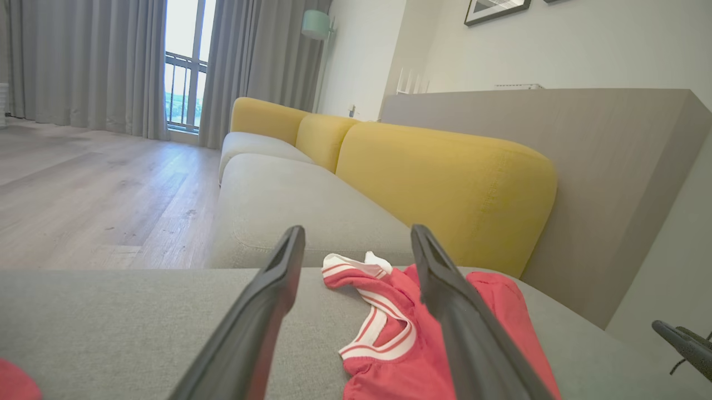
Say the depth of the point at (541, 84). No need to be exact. Looking through the camera, the point at (541, 84) is about 117 cm away.
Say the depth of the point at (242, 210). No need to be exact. Looking through the camera, the point at (242, 210) is about 68 cm away.
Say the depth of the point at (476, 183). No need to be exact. Looking through the camera, the point at (476, 183) is about 74 cm away.
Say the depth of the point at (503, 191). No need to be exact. Looking through the camera, the point at (503, 191) is about 72 cm away.
